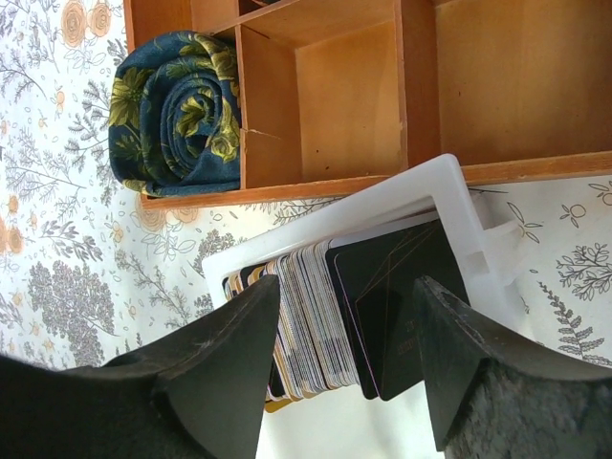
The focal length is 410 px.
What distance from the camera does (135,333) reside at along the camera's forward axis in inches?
14.26

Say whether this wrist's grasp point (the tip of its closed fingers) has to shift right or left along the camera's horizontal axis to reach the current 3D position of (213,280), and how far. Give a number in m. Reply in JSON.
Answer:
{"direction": "left", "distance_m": 0.055}

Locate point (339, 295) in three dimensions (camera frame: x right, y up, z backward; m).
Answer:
(0.012, -0.023, -0.146)

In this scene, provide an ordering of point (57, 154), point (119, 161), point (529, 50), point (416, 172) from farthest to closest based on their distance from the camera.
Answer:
point (57, 154)
point (119, 161)
point (529, 50)
point (416, 172)

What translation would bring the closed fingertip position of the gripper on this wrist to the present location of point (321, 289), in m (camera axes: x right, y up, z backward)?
(-0.009, -0.002, -0.003)

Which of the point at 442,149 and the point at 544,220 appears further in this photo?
the point at 442,149

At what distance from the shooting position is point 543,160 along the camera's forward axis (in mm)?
132

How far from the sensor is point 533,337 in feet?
0.59

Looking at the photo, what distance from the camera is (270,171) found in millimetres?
223

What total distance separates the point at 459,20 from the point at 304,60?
88mm

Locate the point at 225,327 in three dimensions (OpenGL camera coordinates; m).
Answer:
(-0.018, -0.022, -0.096)

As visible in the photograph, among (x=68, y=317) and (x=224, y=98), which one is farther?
(x=68, y=317)

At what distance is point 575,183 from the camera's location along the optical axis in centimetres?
16.7

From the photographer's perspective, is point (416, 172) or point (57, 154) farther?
point (57, 154)

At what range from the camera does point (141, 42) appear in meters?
0.26

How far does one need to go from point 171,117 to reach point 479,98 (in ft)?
0.56

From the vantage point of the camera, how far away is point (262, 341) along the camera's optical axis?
4.75 inches

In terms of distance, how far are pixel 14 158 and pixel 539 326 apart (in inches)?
19.98

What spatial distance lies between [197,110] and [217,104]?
2.8 cm

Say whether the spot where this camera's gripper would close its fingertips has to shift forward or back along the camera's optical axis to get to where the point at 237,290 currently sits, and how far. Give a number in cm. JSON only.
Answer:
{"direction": "forward", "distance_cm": 2.9}

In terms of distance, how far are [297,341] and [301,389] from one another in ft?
0.06

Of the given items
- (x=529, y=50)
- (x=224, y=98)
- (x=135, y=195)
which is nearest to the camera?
(x=529, y=50)

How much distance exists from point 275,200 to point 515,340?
0.14 metres

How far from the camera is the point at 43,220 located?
1.427 ft

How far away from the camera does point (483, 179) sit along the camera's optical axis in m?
0.14

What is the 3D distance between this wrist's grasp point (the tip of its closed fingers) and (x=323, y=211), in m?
0.03

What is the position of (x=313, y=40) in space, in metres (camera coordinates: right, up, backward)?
(0.004, 0.104, -0.229)
